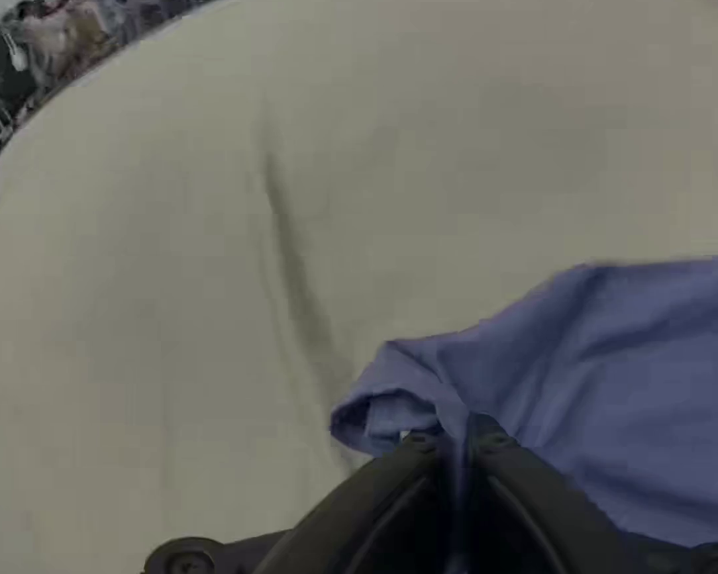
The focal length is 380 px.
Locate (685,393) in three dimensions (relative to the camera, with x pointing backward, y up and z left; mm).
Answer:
(-126, -55, -148)

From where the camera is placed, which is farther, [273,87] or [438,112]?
[273,87]

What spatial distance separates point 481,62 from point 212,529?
1.365 ft

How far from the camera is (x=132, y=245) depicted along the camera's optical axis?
0.300 m

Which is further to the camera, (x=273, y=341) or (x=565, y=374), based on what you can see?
(x=273, y=341)

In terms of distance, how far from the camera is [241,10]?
64.0 cm

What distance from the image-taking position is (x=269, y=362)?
209mm

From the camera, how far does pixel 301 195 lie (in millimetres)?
266

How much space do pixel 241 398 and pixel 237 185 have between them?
17.1 cm

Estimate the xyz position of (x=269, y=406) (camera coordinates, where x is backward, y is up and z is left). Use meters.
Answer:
(-0.197, -0.064, 0.050)

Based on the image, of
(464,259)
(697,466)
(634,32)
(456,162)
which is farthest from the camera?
(634,32)

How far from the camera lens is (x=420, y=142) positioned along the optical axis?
0.263 m

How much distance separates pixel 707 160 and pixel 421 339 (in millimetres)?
258

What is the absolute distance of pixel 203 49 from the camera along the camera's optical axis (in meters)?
0.541

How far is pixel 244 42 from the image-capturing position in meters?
0.490

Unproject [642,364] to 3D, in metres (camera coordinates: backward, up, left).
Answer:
(-0.141, -0.040, -0.131)

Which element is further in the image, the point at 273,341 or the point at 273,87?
the point at 273,87

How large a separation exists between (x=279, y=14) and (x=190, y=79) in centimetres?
20.3

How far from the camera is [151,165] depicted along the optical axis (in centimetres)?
36.0

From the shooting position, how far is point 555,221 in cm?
20.1

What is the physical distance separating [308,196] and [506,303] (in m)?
0.155

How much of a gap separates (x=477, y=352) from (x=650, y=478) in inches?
3.90

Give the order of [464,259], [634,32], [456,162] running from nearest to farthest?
1. [464,259]
2. [456,162]
3. [634,32]
